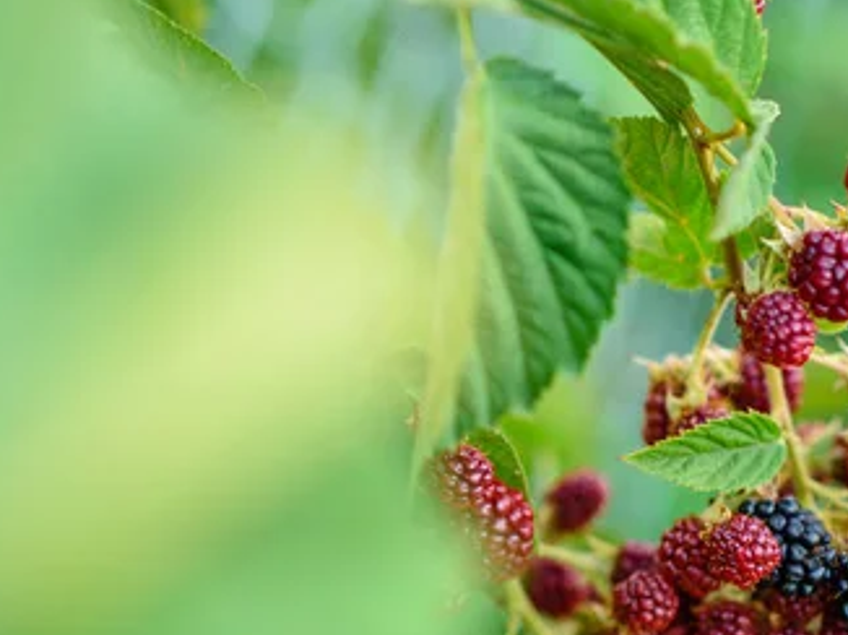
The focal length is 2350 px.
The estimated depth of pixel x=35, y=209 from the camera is 28.4 centimeters.
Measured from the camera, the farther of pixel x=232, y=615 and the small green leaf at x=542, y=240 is the small green leaf at x=542, y=240.
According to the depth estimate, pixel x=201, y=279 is 28.2 centimeters from the camera.
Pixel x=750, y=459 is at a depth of 45.8 centimeters.
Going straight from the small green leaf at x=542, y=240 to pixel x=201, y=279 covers 12.8 centimeters.
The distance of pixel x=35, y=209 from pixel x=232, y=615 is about 5.5 centimeters.
